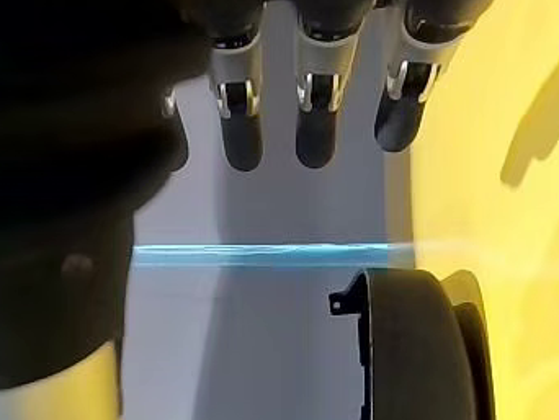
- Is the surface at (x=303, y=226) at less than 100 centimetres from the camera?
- yes
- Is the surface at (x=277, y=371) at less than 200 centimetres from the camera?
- yes
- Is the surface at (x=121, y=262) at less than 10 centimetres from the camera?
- yes
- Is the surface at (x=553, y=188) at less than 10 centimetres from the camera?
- no
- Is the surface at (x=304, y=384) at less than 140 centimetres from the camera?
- yes
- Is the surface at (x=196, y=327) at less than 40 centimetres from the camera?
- no
